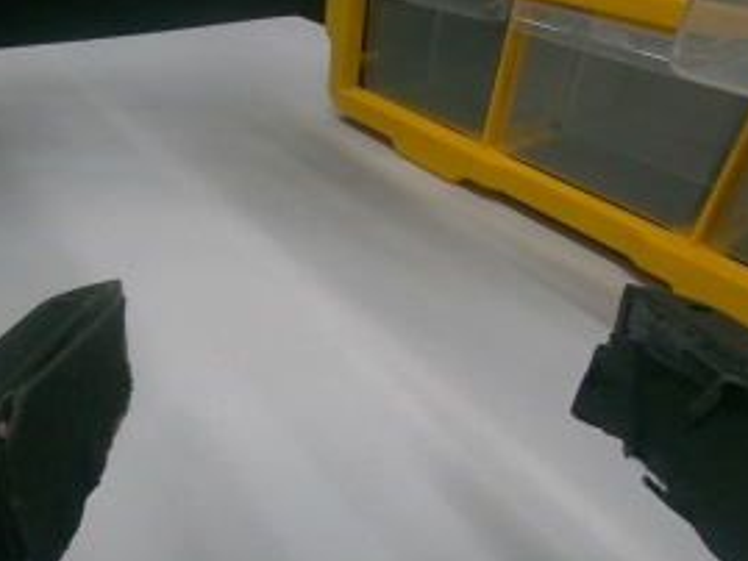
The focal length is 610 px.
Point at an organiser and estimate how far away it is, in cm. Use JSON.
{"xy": [632, 131], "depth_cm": 28.0}
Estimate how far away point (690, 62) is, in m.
0.160
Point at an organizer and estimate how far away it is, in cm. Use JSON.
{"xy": [729, 187], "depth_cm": 25.0}
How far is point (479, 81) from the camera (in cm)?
33.8
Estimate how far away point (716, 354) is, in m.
0.076
